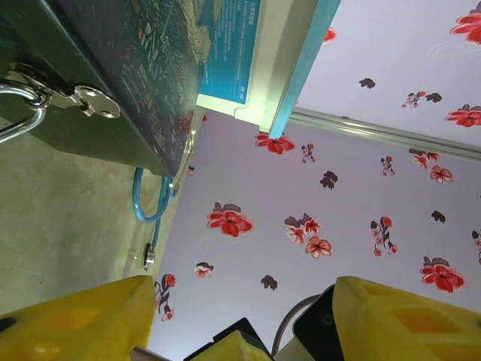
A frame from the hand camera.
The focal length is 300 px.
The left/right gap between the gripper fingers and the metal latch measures 7.3 centimeters to the left.
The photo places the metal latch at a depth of 9.7 centimeters.
